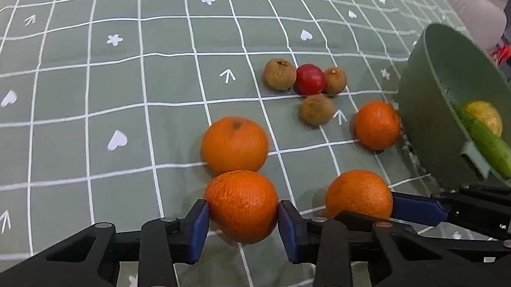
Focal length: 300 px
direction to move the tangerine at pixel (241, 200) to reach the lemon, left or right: right
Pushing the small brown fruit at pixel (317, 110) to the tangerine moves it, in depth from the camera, closer
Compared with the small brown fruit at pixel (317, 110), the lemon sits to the right in the photo.
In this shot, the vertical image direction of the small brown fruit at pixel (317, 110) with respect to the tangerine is up.
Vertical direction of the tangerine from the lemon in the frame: down
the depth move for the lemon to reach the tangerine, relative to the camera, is closer
